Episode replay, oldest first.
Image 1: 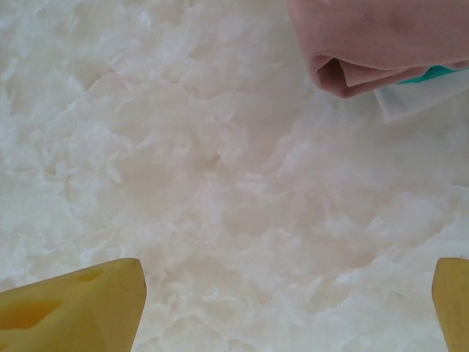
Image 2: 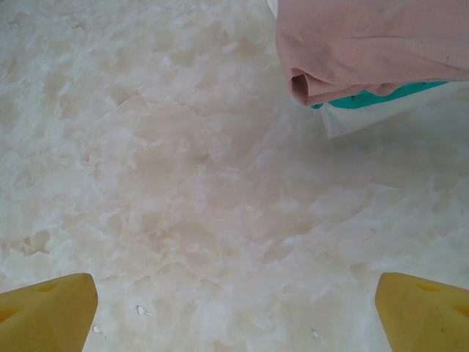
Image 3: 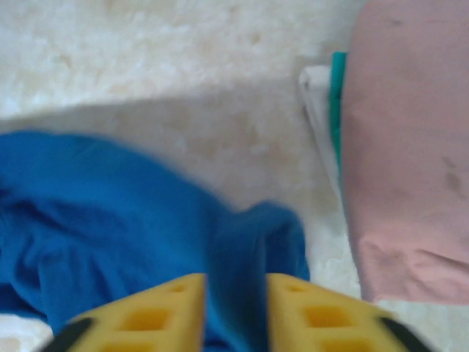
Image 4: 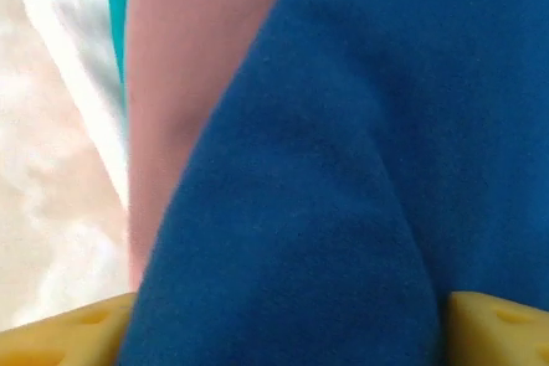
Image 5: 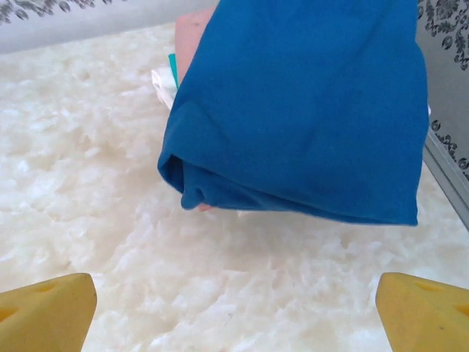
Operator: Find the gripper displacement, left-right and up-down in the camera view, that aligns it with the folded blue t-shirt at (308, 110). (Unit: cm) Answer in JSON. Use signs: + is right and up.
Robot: {"right_cm": 5.9, "up_cm": 2.2}
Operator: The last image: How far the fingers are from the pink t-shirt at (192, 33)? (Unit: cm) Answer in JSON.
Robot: {"estimate_cm": 28.4}
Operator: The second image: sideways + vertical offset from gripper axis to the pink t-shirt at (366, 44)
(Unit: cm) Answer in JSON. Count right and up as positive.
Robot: {"right_cm": 8.1, "up_cm": 7.1}
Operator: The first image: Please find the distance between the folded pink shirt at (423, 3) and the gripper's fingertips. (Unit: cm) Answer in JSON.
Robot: {"estimate_cm": 11.1}
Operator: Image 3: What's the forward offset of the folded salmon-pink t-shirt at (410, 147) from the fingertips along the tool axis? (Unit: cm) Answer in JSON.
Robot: {"estimate_cm": 11.4}
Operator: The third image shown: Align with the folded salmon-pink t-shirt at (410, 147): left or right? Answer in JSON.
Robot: {"estimate": "right"}
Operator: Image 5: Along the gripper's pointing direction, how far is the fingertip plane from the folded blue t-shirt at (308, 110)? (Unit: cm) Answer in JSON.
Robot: {"estimate_cm": 16.1}
